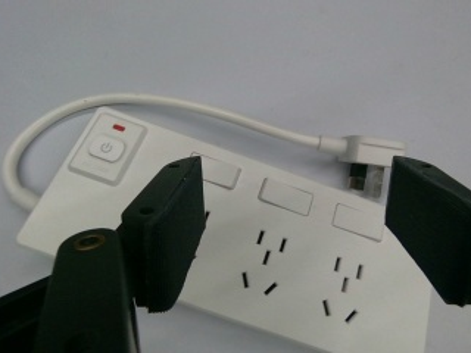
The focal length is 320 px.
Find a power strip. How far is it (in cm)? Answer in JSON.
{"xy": [303, 272], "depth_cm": 16.8}
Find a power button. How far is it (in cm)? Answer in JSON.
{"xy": [106, 147], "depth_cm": 17.4}
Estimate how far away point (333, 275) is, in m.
0.170
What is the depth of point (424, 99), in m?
0.250
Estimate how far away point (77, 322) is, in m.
0.051
